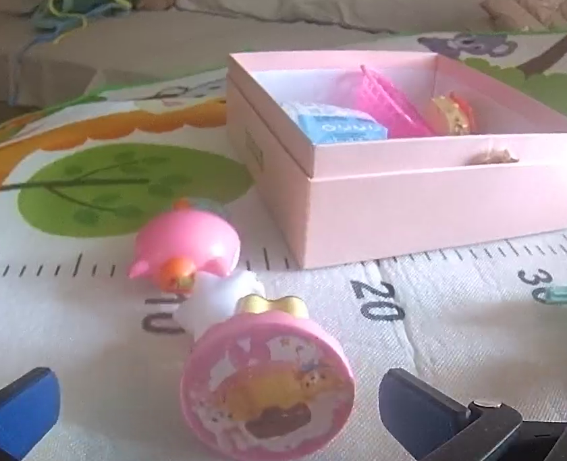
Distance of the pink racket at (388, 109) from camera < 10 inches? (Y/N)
N
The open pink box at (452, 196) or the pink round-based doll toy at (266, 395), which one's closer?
the pink round-based doll toy
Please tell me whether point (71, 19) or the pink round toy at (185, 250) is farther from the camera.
point (71, 19)
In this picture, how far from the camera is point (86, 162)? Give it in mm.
360 millimeters
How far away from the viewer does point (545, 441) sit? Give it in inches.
3.3 inches
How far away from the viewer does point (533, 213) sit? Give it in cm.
28.7 centimeters
